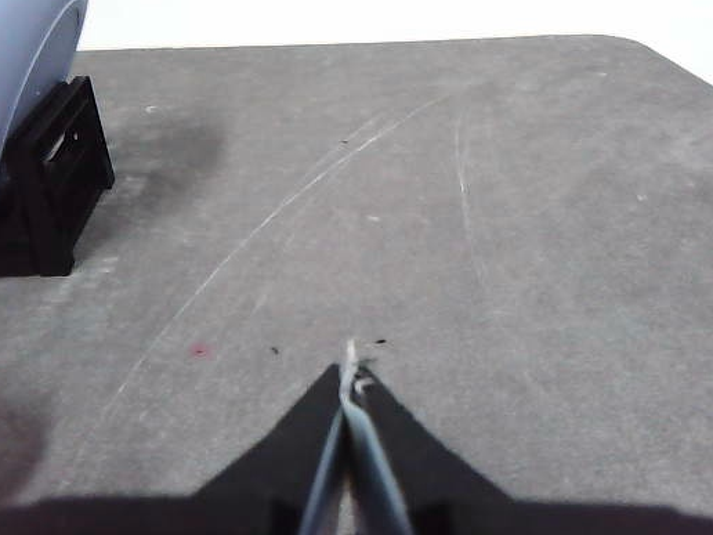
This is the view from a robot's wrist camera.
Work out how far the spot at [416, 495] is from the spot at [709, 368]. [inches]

10.5 in

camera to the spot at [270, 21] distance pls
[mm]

715 mm

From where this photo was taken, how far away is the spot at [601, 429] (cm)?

26.5 cm

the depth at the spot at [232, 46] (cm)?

72.6 cm

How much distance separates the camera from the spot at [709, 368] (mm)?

296 mm

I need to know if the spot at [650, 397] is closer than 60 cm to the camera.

yes

